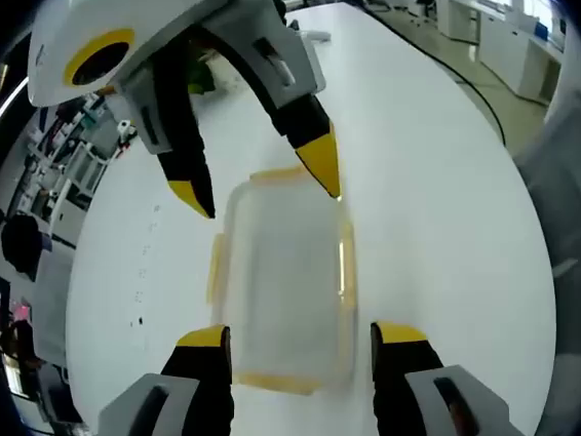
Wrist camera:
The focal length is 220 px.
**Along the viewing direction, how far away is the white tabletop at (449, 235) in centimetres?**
~18.6 centimetres.

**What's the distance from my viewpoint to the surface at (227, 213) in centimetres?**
~29.5 centimetres.

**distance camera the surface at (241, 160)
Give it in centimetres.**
~33.6 centimetres.

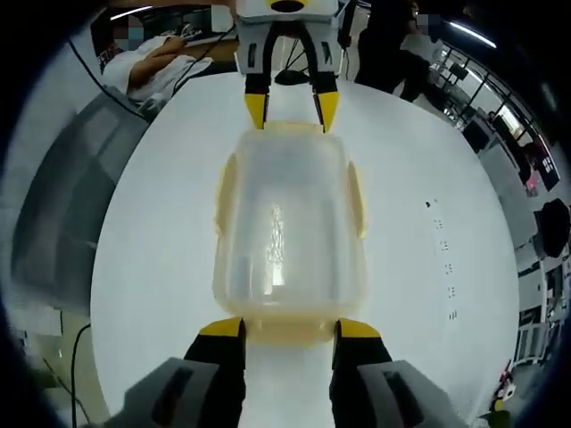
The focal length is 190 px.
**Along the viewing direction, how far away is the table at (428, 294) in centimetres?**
~21.3 centimetres.

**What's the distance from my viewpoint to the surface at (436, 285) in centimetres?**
~22.0 centimetres.

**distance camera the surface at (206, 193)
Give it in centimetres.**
~24.7 centimetres.

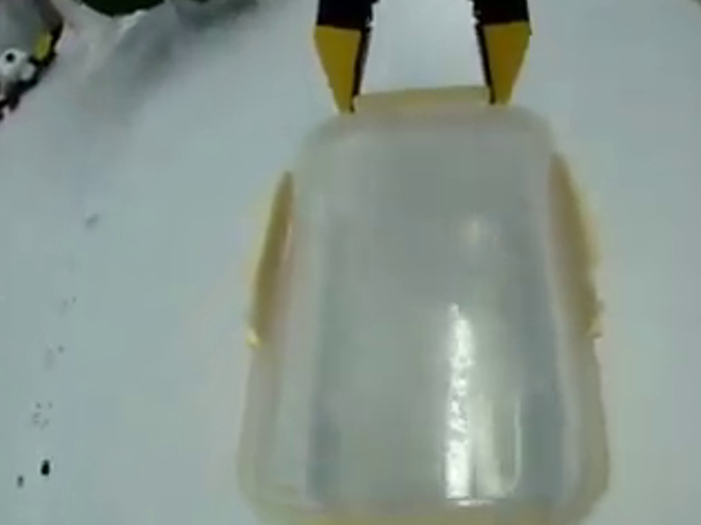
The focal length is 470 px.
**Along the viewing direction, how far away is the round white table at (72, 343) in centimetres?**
~31.1 centimetres.

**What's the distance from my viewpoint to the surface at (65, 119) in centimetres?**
~52.9 centimetres.

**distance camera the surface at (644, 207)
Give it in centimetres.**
~24.9 centimetres.

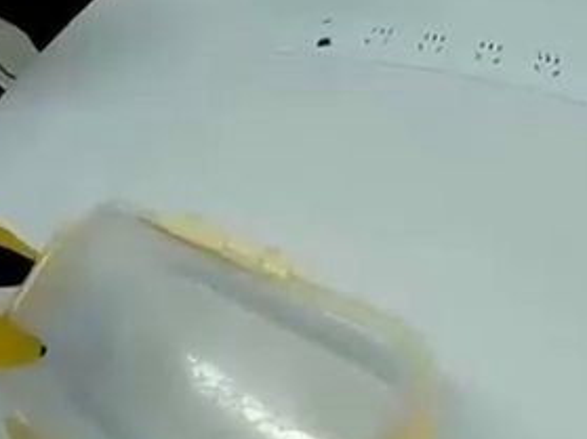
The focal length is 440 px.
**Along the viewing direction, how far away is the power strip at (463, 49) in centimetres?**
~28.7 centimetres.

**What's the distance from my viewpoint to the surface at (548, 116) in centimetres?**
~23.4 centimetres.

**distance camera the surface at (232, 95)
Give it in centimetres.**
~33.4 centimetres.

